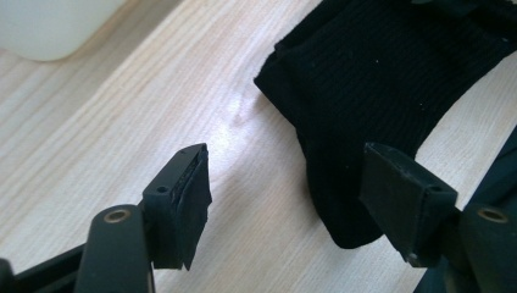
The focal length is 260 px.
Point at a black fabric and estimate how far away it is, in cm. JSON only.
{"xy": [365, 76], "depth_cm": 12.1}
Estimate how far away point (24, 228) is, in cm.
13.7
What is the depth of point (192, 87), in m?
0.15
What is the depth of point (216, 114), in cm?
15.0
